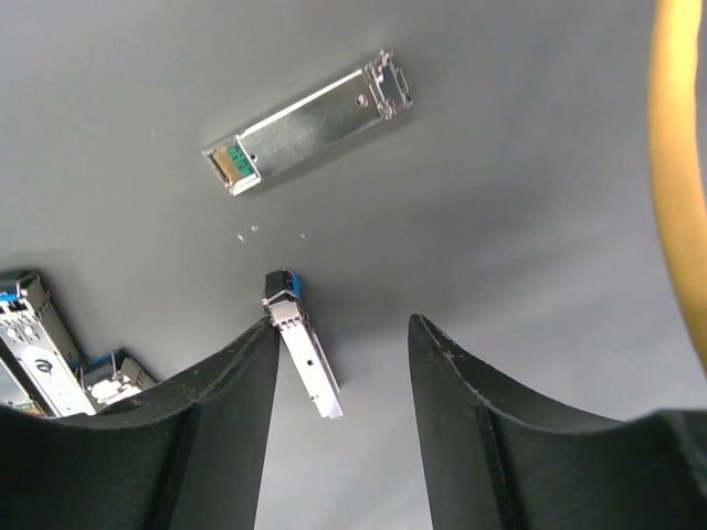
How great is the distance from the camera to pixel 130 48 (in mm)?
104

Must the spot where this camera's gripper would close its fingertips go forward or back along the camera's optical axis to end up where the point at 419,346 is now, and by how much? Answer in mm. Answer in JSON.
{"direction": "back", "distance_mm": 19}

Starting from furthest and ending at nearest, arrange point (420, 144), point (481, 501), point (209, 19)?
point (420, 144), point (209, 19), point (481, 501)

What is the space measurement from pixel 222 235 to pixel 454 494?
9.3 cm

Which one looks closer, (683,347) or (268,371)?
(268,371)

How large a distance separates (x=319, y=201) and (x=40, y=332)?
0.093m

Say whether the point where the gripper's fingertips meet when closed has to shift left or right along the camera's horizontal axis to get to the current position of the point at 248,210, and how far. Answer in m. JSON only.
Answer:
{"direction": "left", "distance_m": 0.028}

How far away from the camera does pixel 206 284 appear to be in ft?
0.455

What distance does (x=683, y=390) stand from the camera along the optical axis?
0.200m

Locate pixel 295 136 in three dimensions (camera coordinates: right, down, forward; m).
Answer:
(-0.015, -0.035, 0.115)

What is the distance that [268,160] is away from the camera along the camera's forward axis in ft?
0.385

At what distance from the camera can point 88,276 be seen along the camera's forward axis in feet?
0.432

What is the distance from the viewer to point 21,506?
1.18 inches

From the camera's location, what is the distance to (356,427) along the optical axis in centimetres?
18.2

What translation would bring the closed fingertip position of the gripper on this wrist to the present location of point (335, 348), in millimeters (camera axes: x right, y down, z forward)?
(-3, 9, 10)

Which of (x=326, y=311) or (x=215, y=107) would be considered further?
(x=326, y=311)

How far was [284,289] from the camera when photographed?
135 millimetres

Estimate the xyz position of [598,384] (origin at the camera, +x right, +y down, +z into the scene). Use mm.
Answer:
(108, 51, 190)

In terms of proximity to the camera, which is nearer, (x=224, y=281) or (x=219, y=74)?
(x=219, y=74)

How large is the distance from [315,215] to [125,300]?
6.7cm

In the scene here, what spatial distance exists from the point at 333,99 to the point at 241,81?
0.079 feet

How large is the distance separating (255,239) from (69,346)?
0.235 ft

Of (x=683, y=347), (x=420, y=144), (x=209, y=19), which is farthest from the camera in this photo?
(x=683, y=347)

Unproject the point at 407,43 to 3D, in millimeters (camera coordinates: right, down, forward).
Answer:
(14, -58, 112)

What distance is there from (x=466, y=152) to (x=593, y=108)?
40 mm

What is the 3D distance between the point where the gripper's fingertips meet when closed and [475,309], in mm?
50

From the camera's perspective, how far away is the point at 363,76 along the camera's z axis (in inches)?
4.39
